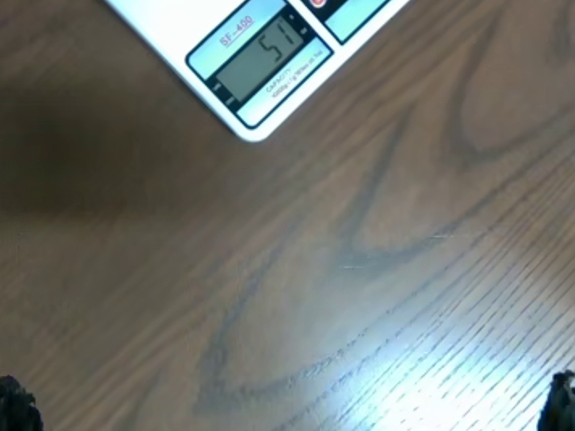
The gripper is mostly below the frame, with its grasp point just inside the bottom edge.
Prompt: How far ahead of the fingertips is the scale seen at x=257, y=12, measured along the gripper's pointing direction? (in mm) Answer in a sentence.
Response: In the gripper's forward direction, the gap from the tips to the scale measures 250 mm.

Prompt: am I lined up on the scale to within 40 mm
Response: no

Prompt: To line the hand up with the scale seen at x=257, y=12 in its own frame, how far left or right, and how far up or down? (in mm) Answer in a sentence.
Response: The in-plane displacement from the gripper axis to the scale seen at x=257, y=12 amounts to 19 mm to the left and 54 mm up.

